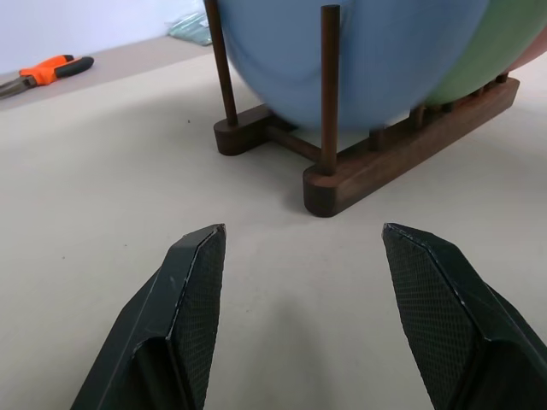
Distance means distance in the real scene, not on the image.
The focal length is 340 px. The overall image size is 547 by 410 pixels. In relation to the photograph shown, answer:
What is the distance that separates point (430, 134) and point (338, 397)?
0.568ft

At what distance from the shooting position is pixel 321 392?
0.360 ft

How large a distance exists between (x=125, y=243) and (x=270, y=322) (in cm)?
9.4

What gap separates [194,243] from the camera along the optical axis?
0.080m

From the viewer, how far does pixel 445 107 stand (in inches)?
8.91

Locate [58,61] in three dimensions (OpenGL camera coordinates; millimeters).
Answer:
(-297, 199, -453)

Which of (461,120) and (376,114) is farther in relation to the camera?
(461,120)

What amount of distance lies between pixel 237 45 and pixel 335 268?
0.479 feet

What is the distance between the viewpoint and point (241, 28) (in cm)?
19.2

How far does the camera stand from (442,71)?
0.479ft

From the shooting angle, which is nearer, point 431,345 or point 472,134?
point 431,345

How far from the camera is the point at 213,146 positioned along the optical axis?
0.857ft

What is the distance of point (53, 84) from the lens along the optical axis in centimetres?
43.1

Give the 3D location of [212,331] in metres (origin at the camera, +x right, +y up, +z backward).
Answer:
(-0.016, -0.032, -0.084)

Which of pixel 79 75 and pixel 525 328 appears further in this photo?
pixel 79 75

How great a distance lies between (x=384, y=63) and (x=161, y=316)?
0.135 m

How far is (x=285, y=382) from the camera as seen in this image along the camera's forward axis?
4.49 inches

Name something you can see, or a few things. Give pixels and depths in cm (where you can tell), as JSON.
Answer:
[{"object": "green plate", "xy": [484, 46]}, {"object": "rack", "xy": [402, 158], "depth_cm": 20.8}]
